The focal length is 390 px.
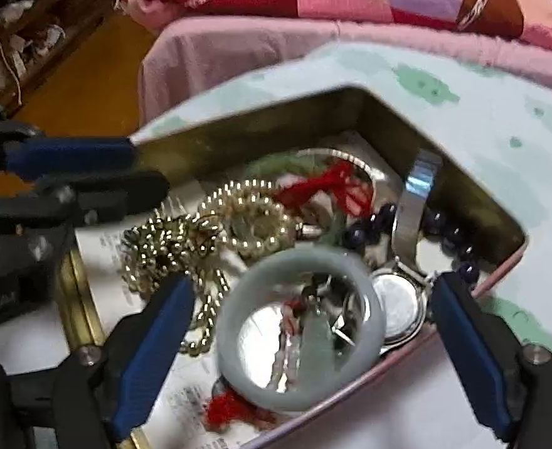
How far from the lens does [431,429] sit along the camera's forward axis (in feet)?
0.466

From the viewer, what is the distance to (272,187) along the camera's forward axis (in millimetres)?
203

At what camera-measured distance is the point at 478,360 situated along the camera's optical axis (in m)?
0.076

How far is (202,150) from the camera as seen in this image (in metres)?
0.209

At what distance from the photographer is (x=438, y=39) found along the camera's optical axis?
2.300 ft

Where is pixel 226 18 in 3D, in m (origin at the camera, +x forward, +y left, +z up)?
(0.731, 0.114, 0.433)

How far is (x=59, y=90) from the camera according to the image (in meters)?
1.440

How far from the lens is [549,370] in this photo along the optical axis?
0.210 ft

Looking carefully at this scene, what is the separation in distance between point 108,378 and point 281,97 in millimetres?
251

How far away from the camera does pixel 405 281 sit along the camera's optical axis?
16.1 centimetres

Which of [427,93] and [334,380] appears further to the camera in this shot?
[427,93]

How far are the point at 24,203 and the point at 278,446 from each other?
5.11 inches

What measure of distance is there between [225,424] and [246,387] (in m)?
0.021

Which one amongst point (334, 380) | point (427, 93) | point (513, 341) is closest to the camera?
point (513, 341)

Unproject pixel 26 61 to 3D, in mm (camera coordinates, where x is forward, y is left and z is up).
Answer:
(1385, 1181, 700)

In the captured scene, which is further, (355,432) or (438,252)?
(438,252)

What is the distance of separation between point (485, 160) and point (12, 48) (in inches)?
70.10

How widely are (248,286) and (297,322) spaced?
0.027m

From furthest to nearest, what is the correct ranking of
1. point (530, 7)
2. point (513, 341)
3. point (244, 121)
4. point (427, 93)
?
point (530, 7), point (427, 93), point (244, 121), point (513, 341)

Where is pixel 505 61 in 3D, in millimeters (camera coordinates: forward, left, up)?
(693, -515, 354)

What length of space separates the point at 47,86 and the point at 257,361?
1.801m

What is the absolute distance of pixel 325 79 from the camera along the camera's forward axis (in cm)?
30.0
